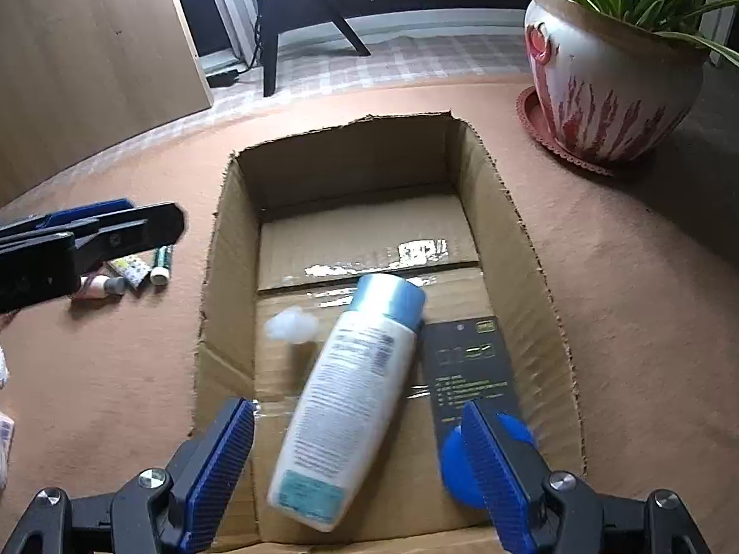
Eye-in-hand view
Question: Need depth of the black card from the camera.
(1) 357mm (2) 214mm
Answer: 2

Question: From where this photo was taken, how far away is the blue cap seen at (386, 295)?
(1) 101mm (2) 219mm
Answer: 2

Question: If you measured the blue cap seen at (386, 295) with a tape, what would you get along its longest side?
(1) 69mm (2) 119mm (3) 40mm (4) 23mm
Answer: 3

Question: farther from camera: the potted plant or the cardboard box seen at (407, 197)?
(1) the potted plant (2) the cardboard box
Answer: 2

